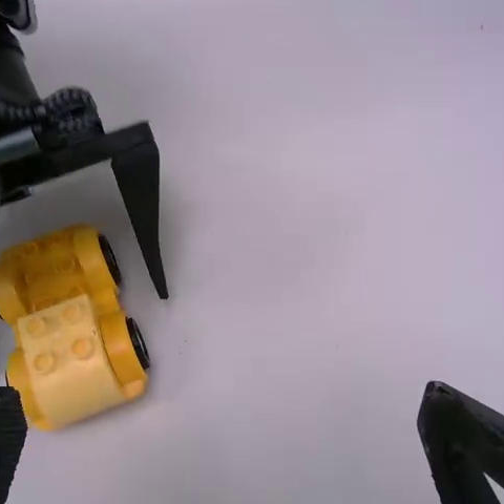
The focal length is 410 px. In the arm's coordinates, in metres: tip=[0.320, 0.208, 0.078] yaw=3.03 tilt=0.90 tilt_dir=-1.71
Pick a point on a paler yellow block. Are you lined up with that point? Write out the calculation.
Paler yellow block: at (80, 359)
Where the gripper would land if it went straight down: (215, 431)
Error right in the image ≈ -0.057 m
Error up in the image ≈ 0.026 m
Image right, in the arm's axes = (cos(yaw), sin(yaw)) = (cos(3.03), sin(3.03)) = (-0.994, 0.111)
Image up, in the arm's axes = (-sin(yaw), cos(yaw)) = (-0.111, -0.994)
Move = error right × image right + error up × image up = -0.057 × (-0.994, 0.111) + 0.026 × (-0.111, -0.994) = (0.054, -0.032) m
New position = tip + move = (0.320, 0.208) + (0.054, -0.032) = (0.374, 0.176) m
Length of the move = √(0.054² + (-0.032)²) = 0.063 m
Lined up (within 0.02 m)? 0.063 ≥ 0.02, so no
